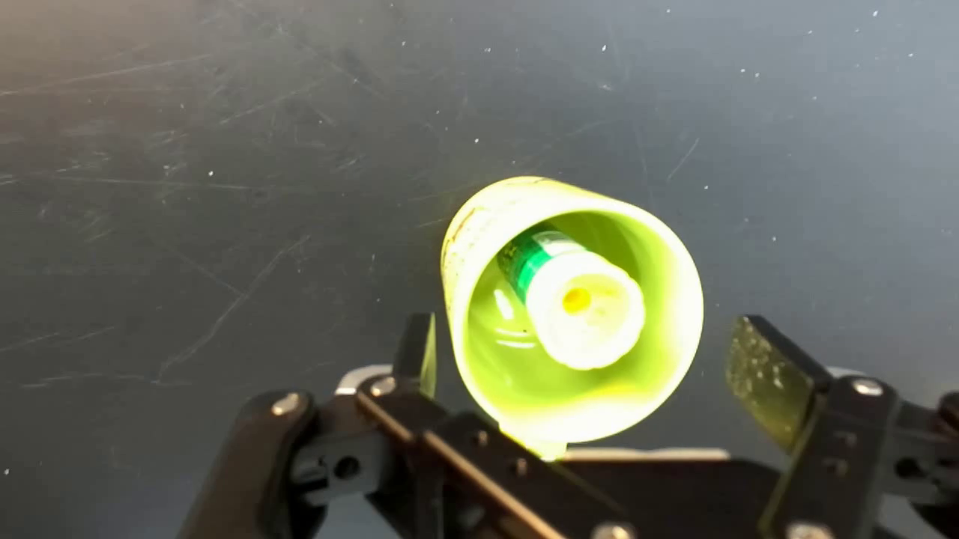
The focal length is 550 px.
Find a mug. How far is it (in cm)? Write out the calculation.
Pixel: (666, 343)
Endpoints: (453, 351), (688, 253)
Size in pixels = sqrt((688 - 453)**2 + (351 - 253)**2) = 255 px
Real size ~ 8.2 cm
Depth = focal length * real size / size in pixels = 550 * 8.2 / 255 = 17.7 cm
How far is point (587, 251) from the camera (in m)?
0.166
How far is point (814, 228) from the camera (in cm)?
29.3
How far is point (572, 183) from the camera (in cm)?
27.0
